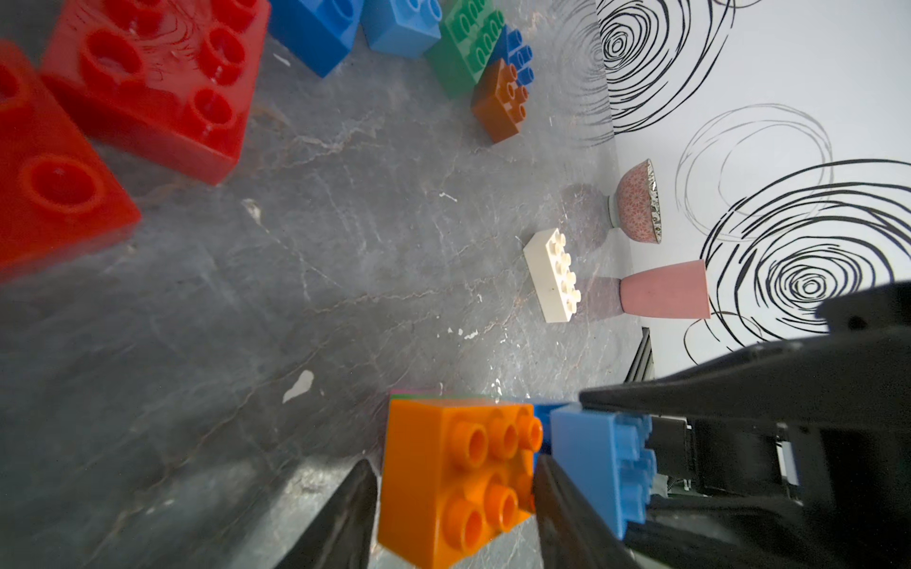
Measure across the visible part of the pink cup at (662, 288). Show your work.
True span ≈ 7.0 cm
Edge pixels: (660, 267), (667, 318)
Apparent span = √((667 - 660)² + (318 - 267)²) = 51 px
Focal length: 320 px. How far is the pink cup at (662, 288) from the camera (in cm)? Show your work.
Distance from the camera = focal length × true span / apparent span = 320 × 7.0 / 51 = 43.9 cm
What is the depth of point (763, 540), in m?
0.11
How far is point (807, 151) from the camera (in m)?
0.48
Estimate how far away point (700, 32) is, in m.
0.53
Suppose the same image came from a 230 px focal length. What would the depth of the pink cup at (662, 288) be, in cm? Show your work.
Distance from the camera = focal length × true span / apparent span = 230 × 7.0 / 51 = 31.6 cm
